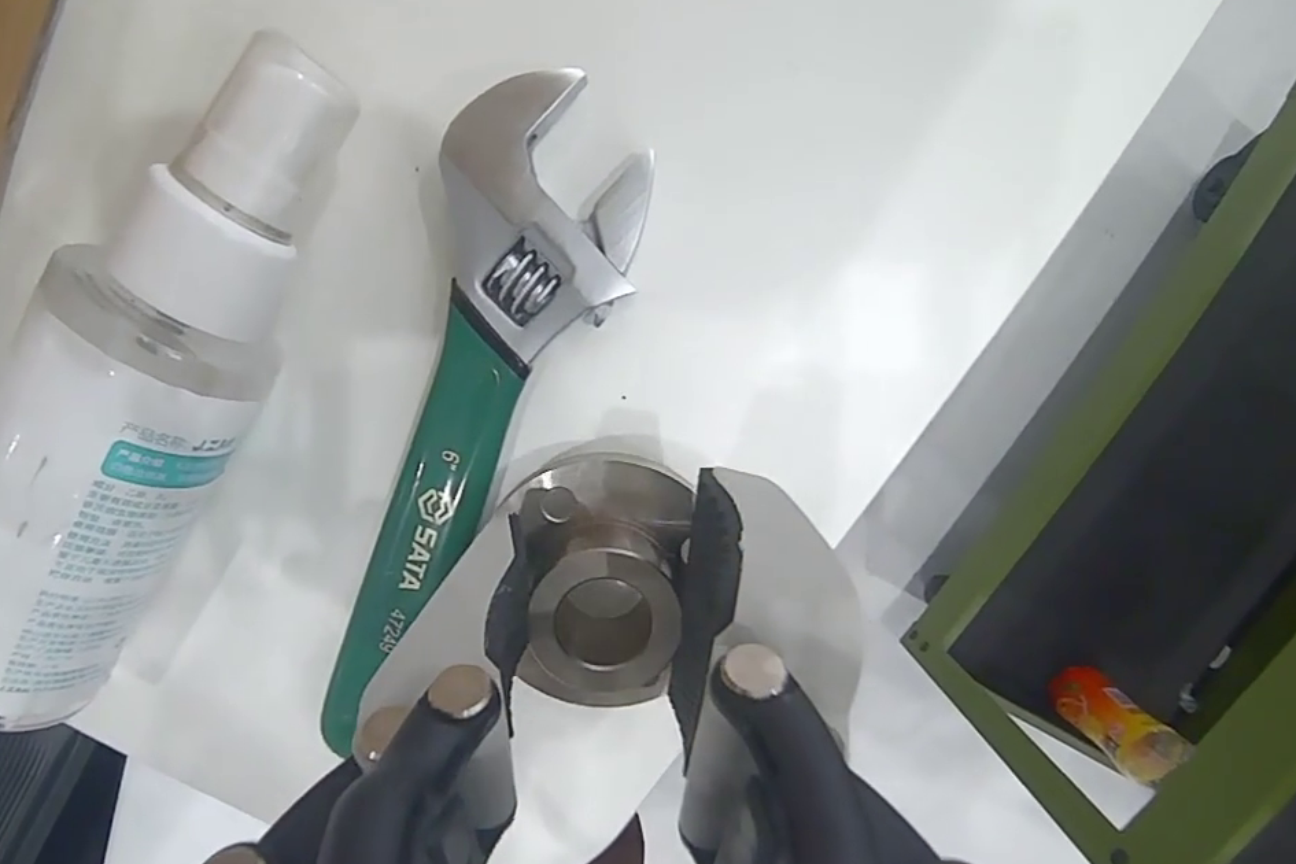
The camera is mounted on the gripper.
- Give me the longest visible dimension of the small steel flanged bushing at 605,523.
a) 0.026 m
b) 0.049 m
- b
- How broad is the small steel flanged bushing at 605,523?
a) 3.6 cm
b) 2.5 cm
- b
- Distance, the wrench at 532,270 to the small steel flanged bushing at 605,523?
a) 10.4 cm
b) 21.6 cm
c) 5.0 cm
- c
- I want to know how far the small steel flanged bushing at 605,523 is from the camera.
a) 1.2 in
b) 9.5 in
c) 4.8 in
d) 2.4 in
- c
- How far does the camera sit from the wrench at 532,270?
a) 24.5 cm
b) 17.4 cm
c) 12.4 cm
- c
